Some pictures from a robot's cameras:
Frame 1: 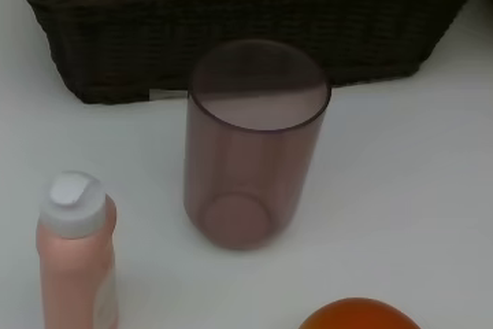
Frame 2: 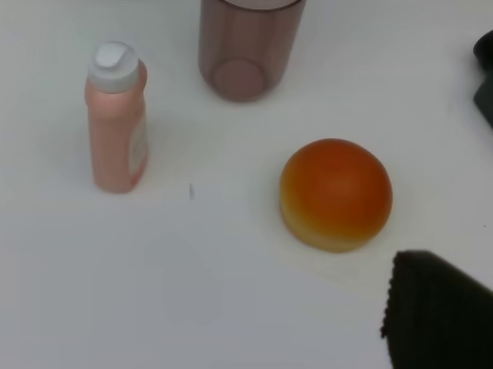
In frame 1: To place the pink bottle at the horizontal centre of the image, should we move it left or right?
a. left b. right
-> b
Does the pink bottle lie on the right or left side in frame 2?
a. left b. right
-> a
